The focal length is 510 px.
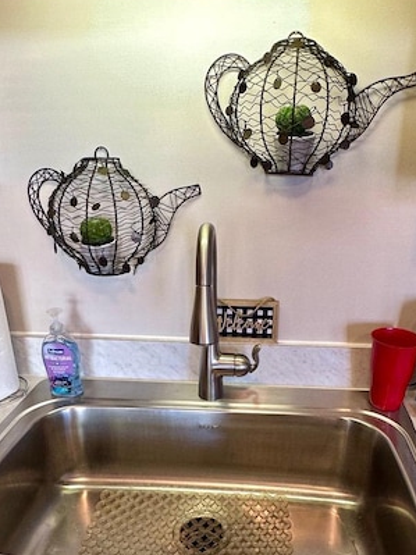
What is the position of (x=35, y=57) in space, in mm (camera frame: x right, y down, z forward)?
(-345, -431, 1084)

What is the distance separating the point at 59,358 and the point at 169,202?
42 centimetres

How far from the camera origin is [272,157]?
105cm

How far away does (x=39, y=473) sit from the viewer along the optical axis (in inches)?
42.3

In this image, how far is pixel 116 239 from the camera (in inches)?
44.4

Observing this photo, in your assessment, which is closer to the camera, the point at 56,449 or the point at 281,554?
the point at 281,554

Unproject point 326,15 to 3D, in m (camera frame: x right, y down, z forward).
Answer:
(0.22, -0.47, 0.99)

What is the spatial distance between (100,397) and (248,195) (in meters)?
0.57

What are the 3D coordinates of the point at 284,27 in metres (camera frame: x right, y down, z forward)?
(0.14, -0.46, 1.00)

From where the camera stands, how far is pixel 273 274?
1140 mm

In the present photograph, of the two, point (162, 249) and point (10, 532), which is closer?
point (10, 532)

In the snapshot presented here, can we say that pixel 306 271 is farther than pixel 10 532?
Yes

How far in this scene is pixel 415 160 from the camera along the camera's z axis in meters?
1.04

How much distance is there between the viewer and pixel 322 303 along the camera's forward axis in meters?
1.14

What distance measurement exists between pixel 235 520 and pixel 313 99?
0.87 metres

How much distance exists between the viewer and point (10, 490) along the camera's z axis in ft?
3.19

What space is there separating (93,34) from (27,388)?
0.78 m

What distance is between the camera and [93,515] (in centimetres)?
105

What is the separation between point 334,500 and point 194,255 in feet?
2.07

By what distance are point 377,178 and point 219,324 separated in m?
0.45

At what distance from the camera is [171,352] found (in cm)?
121
